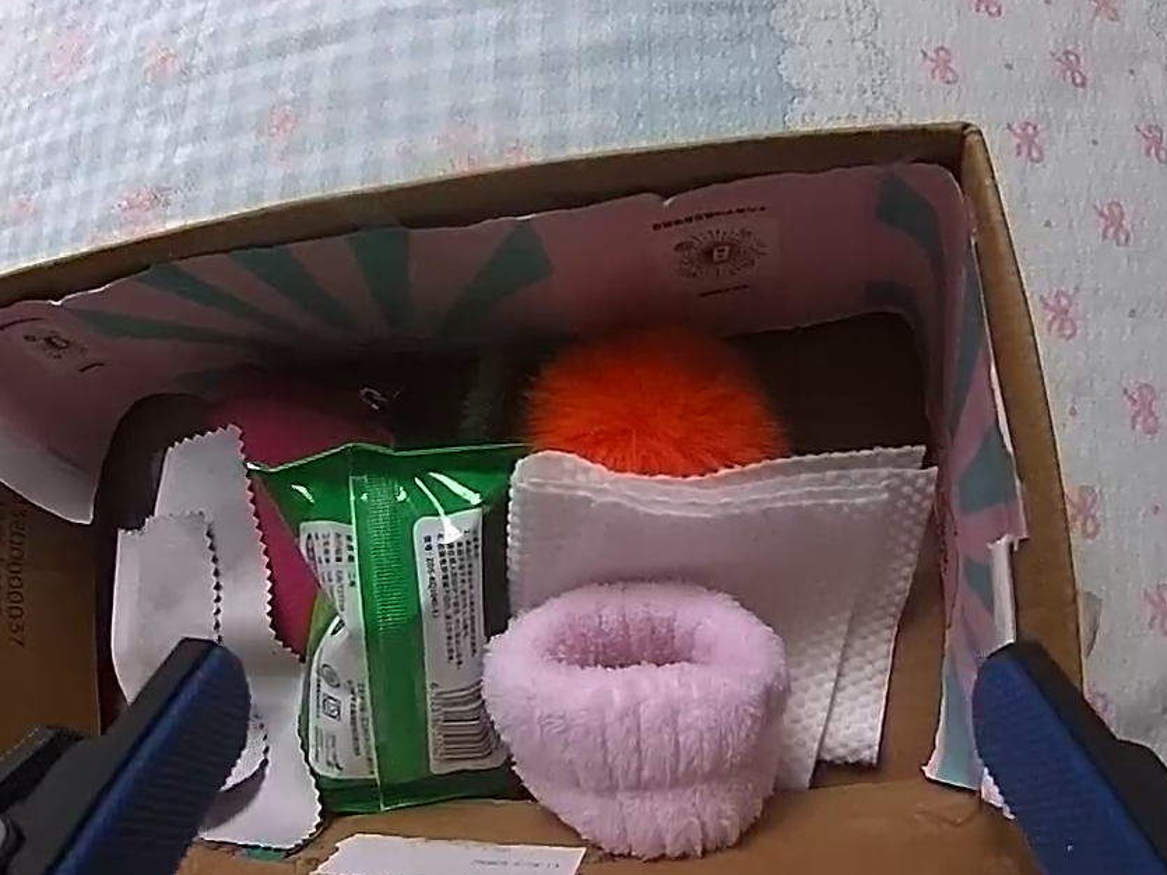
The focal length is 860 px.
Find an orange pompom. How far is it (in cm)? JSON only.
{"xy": [654, 400], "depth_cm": 20.7}
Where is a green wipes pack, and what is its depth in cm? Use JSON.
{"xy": [397, 533], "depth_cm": 20.6}
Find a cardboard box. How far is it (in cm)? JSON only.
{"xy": [879, 872], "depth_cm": 16.0}
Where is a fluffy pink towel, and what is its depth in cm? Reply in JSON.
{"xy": [639, 703], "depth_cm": 17.7}
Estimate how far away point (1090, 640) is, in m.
0.214
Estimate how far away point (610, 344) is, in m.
0.220
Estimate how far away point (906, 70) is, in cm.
26.8
